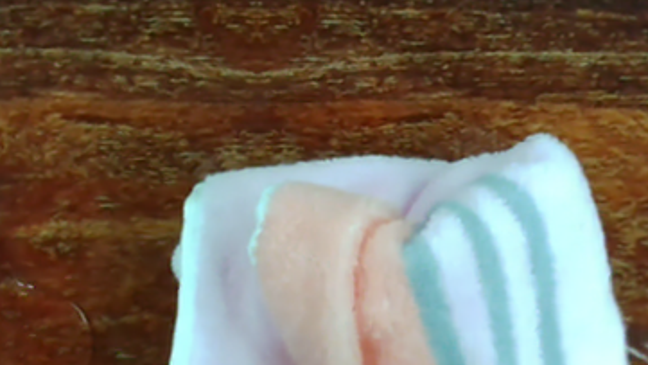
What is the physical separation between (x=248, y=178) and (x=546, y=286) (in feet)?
0.370

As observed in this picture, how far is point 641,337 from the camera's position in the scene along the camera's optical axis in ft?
1.129

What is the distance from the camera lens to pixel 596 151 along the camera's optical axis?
1.101 feet

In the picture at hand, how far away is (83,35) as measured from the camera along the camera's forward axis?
318mm

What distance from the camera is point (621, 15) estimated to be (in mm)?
331

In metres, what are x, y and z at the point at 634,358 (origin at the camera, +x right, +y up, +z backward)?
(0.135, -0.076, -0.345)

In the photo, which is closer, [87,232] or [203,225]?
[203,225]

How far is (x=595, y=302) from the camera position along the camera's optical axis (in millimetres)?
281

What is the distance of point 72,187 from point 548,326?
0.616ft

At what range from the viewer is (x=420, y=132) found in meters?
0.330

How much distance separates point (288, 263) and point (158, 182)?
0.318 feet

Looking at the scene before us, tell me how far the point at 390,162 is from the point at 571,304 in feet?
0.285

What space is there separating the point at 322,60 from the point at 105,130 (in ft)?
0.293

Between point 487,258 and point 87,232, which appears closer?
point 487,258

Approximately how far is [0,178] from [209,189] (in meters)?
0.087

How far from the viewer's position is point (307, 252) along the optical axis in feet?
0.805

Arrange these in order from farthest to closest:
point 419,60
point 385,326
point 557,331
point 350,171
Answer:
point 419,60
point 350,171
point 557,331
point 385,326

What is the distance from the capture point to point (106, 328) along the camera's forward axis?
329 mm

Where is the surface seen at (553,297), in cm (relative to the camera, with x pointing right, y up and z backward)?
(7.7, -3.8, -26.7)

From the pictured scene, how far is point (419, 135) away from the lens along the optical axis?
1.083ft

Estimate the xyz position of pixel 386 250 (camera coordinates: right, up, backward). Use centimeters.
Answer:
(1.9, -2.0, -24.2)

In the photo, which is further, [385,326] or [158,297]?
[158,297]

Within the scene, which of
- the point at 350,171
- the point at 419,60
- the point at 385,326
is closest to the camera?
the point at 385,326
